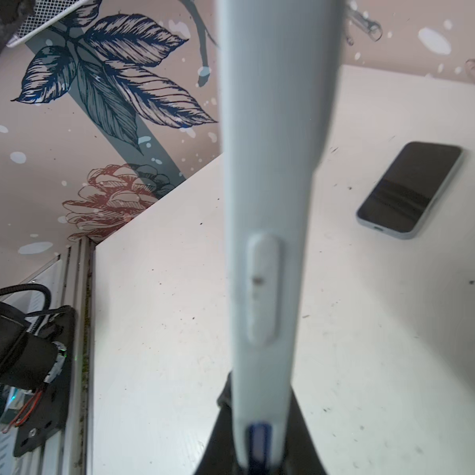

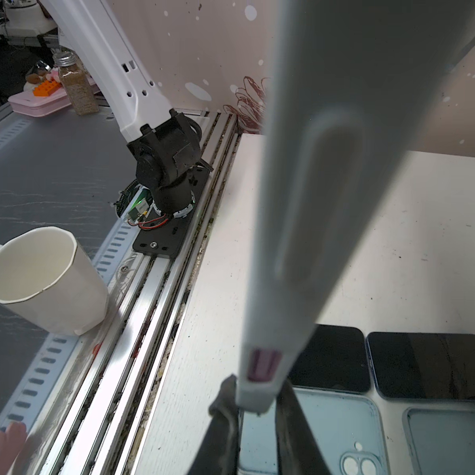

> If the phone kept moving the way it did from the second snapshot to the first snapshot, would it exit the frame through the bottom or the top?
the top
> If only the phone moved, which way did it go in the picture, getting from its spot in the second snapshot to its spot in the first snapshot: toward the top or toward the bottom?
toward the top
